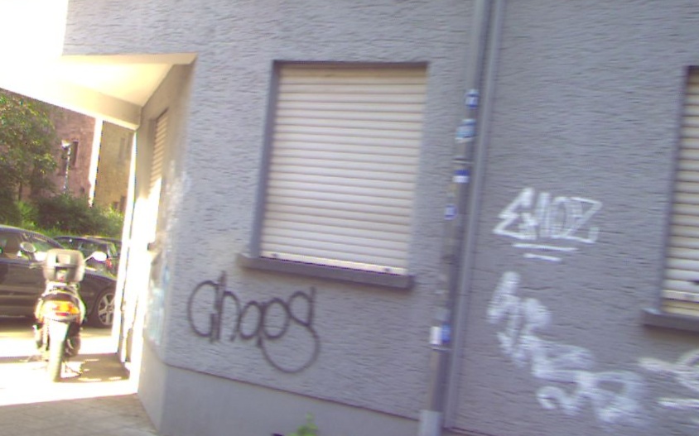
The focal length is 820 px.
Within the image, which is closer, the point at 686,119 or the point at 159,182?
the point at 686,119

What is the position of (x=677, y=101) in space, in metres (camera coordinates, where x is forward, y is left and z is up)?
(4.74, -1.85, 0.63)

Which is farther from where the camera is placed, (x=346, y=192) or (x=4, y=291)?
(x=4, y=291)

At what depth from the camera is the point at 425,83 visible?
5467 mm

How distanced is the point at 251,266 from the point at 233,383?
0.82 meters

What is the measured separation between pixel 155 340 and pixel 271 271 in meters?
1.59

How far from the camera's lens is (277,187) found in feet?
19.2

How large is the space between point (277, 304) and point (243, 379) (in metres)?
0.57

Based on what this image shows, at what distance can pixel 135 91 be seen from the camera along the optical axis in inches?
364

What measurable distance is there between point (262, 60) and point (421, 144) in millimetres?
1330

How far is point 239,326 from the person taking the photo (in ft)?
18.9

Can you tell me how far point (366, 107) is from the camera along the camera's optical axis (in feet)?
18.6

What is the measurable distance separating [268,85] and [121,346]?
4998 millimetres

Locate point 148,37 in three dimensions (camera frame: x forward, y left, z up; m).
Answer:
(6.37, 1.57, 1.35)

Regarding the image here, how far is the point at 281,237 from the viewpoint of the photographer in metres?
5.80

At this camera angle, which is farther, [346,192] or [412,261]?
[346,192]

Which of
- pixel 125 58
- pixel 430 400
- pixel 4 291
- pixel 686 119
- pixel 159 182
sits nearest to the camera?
pixel 686 119

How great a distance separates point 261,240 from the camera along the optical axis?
230 inches

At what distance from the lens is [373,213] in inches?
218

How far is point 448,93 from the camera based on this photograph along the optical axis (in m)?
5.29

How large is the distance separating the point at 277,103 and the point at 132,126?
16.5 ft

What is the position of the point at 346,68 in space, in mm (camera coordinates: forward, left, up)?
(5705, 23, 990)

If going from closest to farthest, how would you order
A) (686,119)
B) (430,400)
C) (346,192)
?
(686,119) < (430,400) < (346,192)
